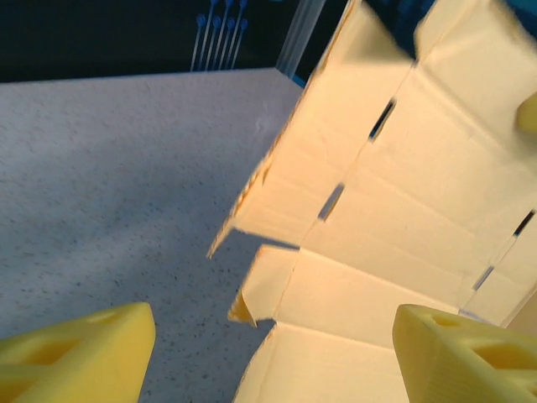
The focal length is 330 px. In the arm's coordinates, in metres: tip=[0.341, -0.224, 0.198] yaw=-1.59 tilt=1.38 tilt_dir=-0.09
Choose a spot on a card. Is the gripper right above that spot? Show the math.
Card: at (403, 210)
Spot straight below the gripper: below the image
Error right in the image ≈ 0.076 m
Error up in the image ≈ 0.085 m
Image right, in the arm's axes = (cos(yaw), sin(yaw)) = (cos(-1.59), sin(-1.59)) = (-0.019, -1.000)
Image up, in the arm's axes = (-sin(yaw), cos(yaw)) = (1.000, -0.019)
Move = error right · image right + error up · image up = 0.076 · (-0.019, -1.000) + 0.085 · (1.000, -0.019) = (0.084, -0.078) m
New position = tip + move = (0.341, -0.224) + (0.084, -0.078) = (0.425, -0.302) m
Length of the move = √(0.084² + (-0.078)²) = 0.115 m
Lined up (within 0.02 m)? 0.115 ≥ 0.02, so no
